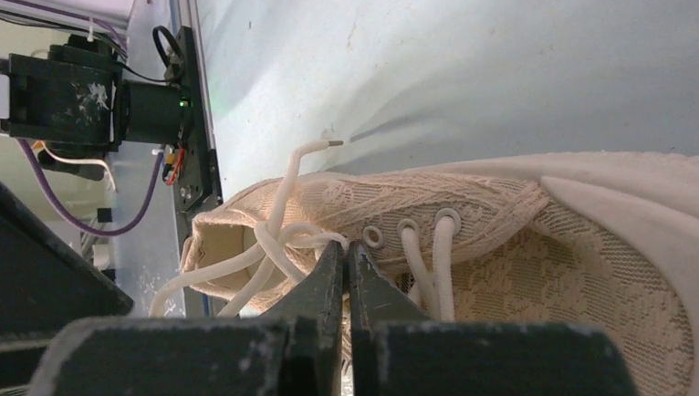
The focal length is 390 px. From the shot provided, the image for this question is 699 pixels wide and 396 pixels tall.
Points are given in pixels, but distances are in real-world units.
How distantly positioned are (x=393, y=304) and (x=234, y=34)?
342 millimetres

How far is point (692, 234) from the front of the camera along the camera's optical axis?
0.090 meters

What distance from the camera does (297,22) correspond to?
0.279 meters

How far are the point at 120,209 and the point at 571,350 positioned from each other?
0.810 meters

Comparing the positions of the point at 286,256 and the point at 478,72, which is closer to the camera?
the point at 286,256

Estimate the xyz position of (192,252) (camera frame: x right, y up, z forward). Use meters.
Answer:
(-0.078, -0.027, 0.193)

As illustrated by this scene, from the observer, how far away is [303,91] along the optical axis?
10.72 inches

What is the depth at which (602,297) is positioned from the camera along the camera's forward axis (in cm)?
10.8

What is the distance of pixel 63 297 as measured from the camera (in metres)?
0.103

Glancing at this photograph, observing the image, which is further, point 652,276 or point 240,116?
point 240,116

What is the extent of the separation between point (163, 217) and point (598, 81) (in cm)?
49.9

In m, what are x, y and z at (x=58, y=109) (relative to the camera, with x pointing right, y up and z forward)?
(-0.243, 0.074, 0.325)

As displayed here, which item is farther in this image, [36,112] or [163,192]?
[163,192]

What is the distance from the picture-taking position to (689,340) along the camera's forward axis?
0.304 feet

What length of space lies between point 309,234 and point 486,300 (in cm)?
6.9

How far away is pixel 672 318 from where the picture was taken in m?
0.095

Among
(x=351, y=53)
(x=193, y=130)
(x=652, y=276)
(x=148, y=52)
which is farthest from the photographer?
(x=148, y=52)

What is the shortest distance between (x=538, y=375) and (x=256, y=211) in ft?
0.500

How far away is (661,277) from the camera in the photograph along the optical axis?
9.5 centimetres

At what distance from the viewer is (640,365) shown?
0.101 meters

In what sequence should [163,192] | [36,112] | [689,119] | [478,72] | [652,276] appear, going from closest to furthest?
1. [652,276]
2. [689,119]
3. [478,72]
4. [36,112]
5. [163,192]

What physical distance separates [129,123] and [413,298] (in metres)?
0.357

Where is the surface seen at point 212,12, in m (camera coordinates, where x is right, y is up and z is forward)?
(-0.140, 0.189, 0.397)
